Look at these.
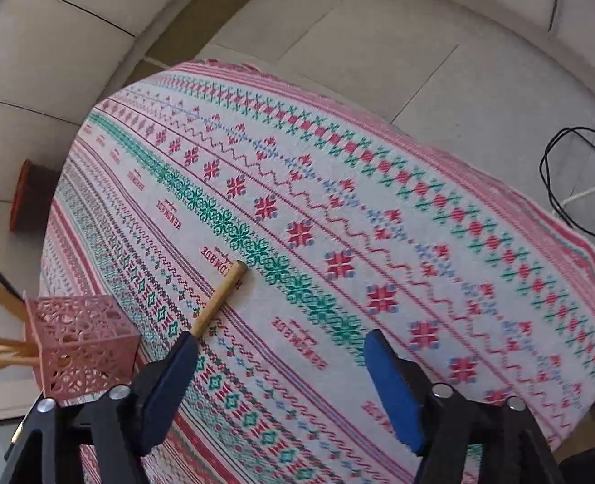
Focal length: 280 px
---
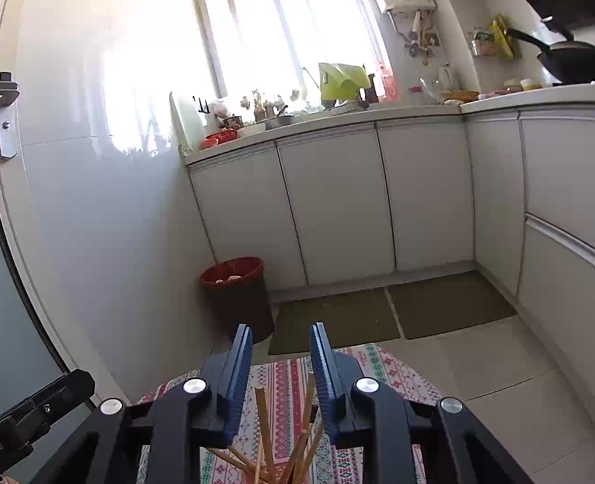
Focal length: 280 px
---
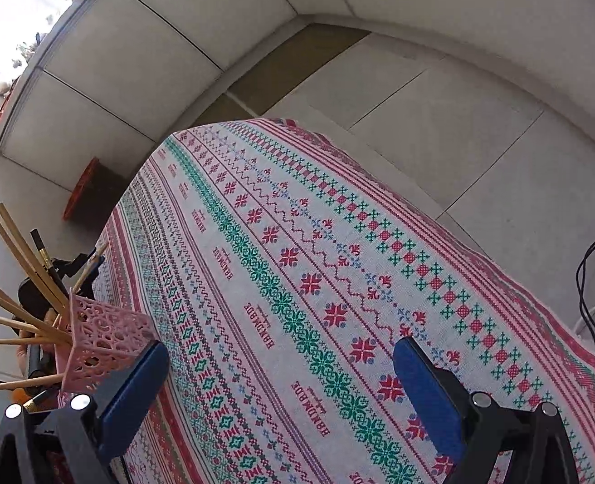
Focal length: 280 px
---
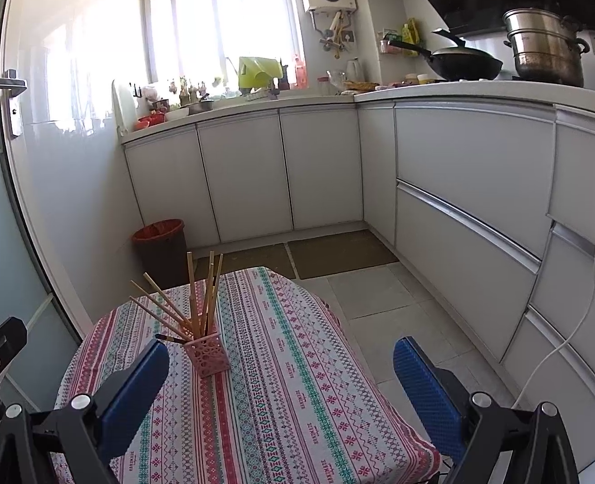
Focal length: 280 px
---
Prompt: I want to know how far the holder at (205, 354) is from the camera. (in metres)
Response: 0.458

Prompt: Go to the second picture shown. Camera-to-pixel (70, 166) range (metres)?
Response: 0.495

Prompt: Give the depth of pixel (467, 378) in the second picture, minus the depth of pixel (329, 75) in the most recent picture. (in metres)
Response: -0.892

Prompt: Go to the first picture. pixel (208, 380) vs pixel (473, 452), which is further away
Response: pixel (208, 380)

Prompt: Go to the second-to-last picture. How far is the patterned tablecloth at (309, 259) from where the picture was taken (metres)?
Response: 0.194

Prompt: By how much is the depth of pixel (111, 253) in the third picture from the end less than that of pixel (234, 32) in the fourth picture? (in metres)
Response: 0.903

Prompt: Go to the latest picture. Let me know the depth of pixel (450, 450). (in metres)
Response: 0.059

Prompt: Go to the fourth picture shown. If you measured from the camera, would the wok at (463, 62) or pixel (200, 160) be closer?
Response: wok at (463, 62)

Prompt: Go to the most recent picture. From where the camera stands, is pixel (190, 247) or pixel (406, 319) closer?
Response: pixel (406, 319)

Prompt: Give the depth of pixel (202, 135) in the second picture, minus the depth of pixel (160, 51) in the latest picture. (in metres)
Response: -0.226

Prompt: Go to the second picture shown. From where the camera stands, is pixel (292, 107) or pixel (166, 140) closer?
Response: pixel (166, 140)

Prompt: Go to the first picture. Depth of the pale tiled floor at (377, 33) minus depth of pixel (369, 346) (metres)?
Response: 0.309

